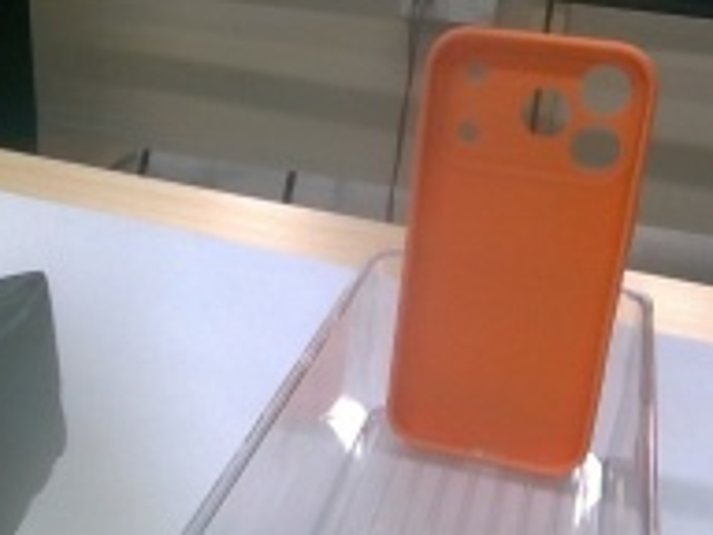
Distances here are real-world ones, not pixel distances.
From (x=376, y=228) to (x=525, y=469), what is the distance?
0.256 metres

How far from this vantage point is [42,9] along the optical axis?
1.670 metres

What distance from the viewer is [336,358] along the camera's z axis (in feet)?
0.852

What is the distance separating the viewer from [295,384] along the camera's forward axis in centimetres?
22.3

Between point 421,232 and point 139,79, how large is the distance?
4.974 ft

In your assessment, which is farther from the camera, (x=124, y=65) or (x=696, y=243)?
(x=696, y=243)

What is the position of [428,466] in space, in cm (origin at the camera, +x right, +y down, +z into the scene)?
(2.7, 7.3, 30.1)

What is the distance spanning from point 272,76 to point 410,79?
0.278m

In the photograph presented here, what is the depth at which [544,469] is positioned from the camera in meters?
0.297

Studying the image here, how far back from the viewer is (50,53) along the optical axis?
67.53 inches

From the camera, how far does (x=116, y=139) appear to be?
1757 mm

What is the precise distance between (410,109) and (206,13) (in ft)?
1.457

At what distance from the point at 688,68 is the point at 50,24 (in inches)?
49.81

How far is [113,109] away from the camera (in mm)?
1731

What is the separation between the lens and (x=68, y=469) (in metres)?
0.294

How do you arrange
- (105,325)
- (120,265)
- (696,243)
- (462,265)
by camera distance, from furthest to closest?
(696,243)
(120,265)
(105,325)
(462,265)

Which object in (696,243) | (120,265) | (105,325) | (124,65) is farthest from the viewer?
(696,243)

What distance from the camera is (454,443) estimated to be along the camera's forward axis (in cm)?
30.3

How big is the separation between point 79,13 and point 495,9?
33.64 inches

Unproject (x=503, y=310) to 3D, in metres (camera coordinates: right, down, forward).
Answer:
(0.052, 0.015, 0.288)

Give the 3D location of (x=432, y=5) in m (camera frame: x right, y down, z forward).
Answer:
(0.136, -0.465, 1.417)

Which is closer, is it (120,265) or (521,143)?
(521,143)

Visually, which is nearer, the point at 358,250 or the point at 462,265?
the point at 462,265
